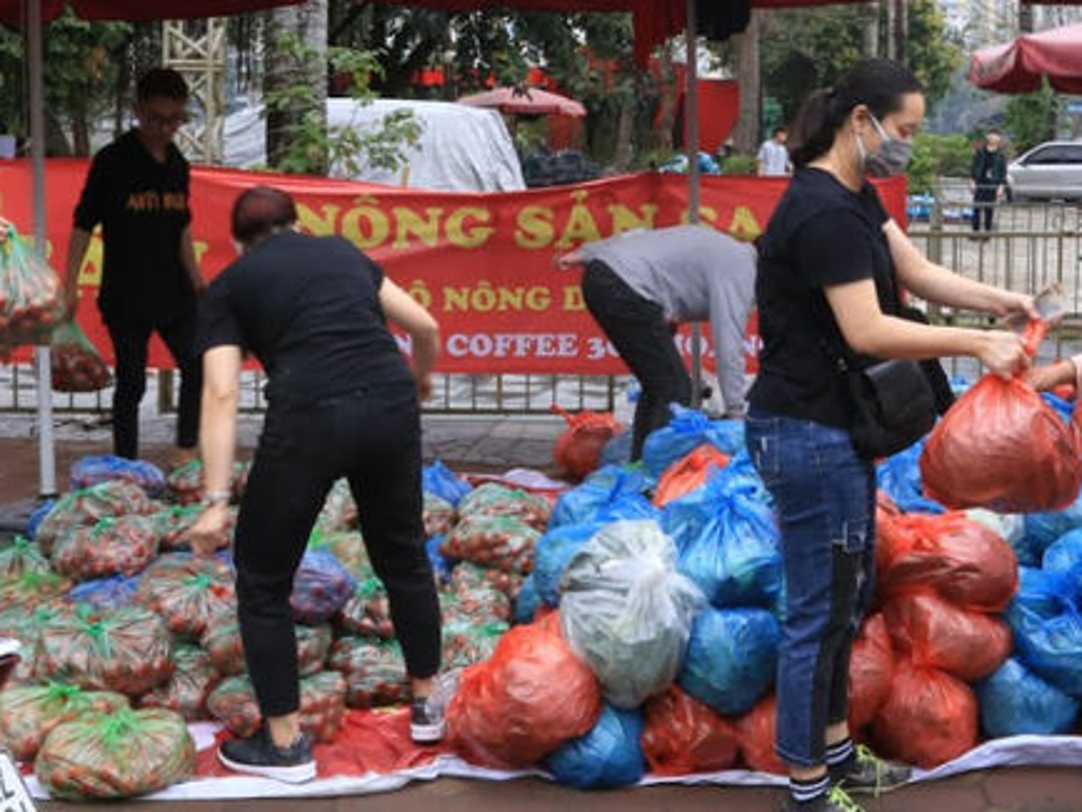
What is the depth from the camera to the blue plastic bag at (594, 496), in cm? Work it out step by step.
Opposite edges: (548, 522), (654, 510)
Actual size parallel to the image plane ~ 37.0 cm
Size in the image = sqrt((654 - 548)**2 + (522 - 510)**2) = 107 px
Focal length ~ 1660 px
Distance = focal length * actual size / size in the image = 1660 * 37.0 / 107 = 574.0 cm
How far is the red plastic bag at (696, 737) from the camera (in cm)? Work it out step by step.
Opposite edges: (642, 731), (737, 731)
Actual size parallel to the image plane ~ 26.0 cm
Size in the image = 737 - 642 = 95 px
Distance = focal length * actual size / size in the image = 1660 * 26.0 / 95 = 454.3 cm
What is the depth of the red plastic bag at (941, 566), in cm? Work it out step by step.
Opposite edges: (879, 568), (1017, 587)
Actual size parallel to the image plane ~ 39.2 cm
Size in the image = sqrt((1017 - 879)**2 + (587 - 568)**2) = 139 px
Distance = focal length * actual size / size in the image = 1660 * 39.2 / 139 = 468.1 cm
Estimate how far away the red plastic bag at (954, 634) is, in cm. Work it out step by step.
Opposite edges: (882, 606), (1007, 657)
Actual size parallel to the image plane ~ 37.7 cm
Size in the image = sqrt((1007 - 882)**2 + (657 - 606)**2) = 135 px
Distance = focal length * actual size / size in the image = 1660 * 37.7 / 135 = 463.6 cm
